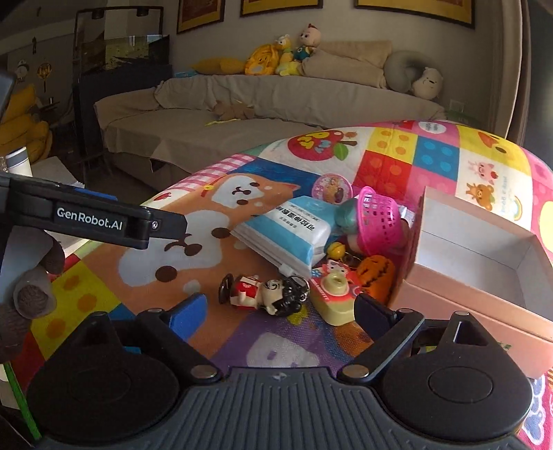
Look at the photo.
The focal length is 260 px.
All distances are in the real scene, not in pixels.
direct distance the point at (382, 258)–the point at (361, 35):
1482 millimeters
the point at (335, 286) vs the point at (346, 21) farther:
The point at (346, 21)
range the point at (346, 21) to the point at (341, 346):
1648 millimeters
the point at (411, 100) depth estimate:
975 millimeters
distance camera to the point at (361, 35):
1087 millimeters
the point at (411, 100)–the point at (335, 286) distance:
1169 millimeters
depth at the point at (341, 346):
185 millimeters
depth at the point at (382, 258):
233 millimeters
